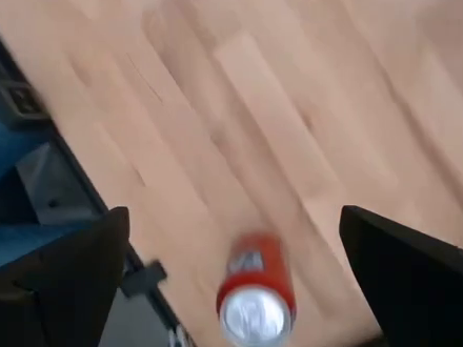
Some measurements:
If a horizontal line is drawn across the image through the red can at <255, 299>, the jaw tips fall above it.
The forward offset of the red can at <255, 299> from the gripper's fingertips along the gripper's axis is 112 millimetres.
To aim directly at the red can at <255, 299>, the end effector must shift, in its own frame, down.
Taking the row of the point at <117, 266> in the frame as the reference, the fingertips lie above it.
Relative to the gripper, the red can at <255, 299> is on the right.
